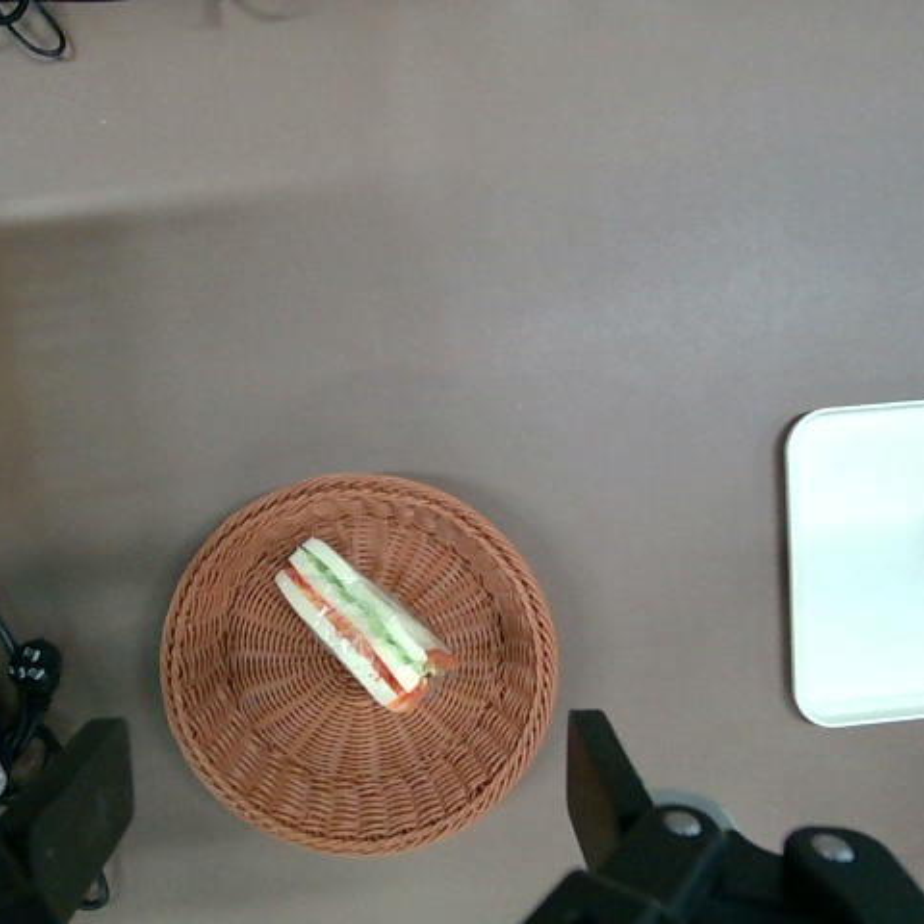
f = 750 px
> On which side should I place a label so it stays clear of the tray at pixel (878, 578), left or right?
Left
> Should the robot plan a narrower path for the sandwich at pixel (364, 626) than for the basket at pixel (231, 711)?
Yes
